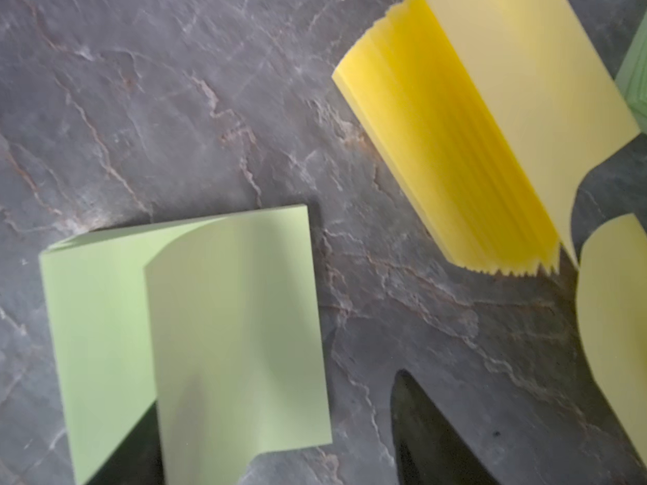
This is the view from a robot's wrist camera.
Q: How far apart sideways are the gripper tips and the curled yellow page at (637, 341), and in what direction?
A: 13.1 cm to the right
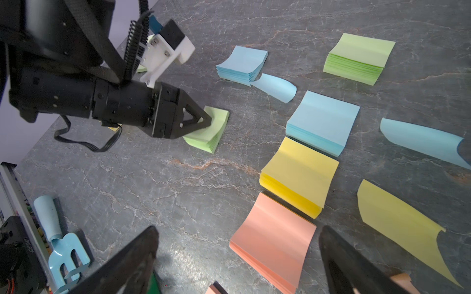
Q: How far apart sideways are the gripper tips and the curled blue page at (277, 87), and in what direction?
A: 7.0 cm to the right
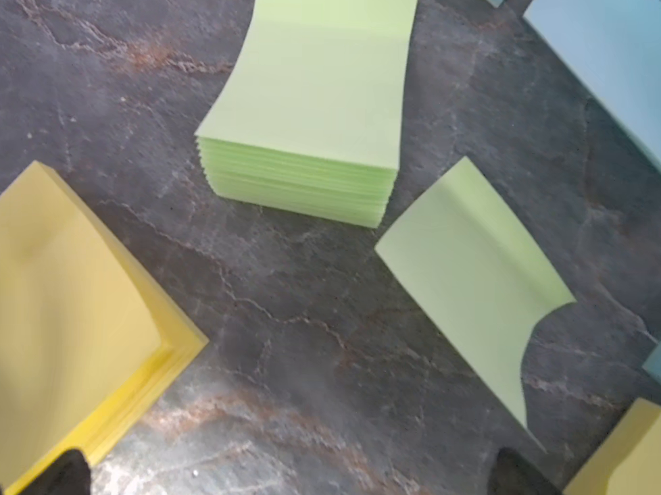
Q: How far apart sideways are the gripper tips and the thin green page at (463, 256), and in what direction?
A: 5.5 cm to the right
